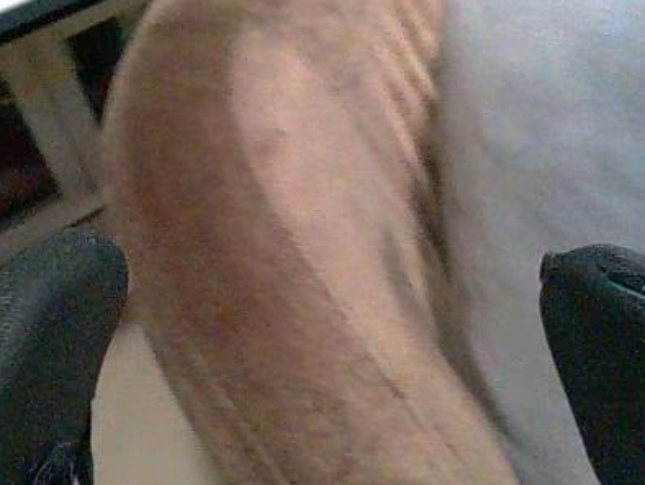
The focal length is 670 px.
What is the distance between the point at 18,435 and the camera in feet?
0.217

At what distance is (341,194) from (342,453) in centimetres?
17.2

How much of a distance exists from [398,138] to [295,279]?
0.224 metres

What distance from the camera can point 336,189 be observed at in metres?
0.434

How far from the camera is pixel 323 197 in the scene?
0.413 m

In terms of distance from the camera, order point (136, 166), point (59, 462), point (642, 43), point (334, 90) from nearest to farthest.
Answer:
point (59, 462) → point (642, 43) → point (136, 166) → point (334, 90)

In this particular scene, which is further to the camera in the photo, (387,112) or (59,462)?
(387,112)

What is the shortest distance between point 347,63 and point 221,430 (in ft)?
0.991

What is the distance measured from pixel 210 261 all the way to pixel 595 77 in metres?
0.211

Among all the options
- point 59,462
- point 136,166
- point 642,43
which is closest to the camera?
point 59,462

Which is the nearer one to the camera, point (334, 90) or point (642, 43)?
point (642, 43)

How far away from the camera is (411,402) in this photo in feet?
1.140

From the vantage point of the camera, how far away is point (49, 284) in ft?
0.249

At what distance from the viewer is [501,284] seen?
15.46 inches

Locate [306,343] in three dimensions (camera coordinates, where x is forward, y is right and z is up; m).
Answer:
(0.341, -0.008, -0.051)

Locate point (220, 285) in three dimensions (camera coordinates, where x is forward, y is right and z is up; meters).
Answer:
(0.353, -0.054, -0.023)

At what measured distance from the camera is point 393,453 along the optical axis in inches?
13.08

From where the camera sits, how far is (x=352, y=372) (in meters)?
0.340

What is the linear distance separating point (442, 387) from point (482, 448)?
39mm

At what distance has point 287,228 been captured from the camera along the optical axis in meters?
0.373

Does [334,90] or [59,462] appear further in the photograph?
[334,90]

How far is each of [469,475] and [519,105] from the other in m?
0.195

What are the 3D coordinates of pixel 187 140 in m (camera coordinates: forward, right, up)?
(0.402, -0.082, 0.063)
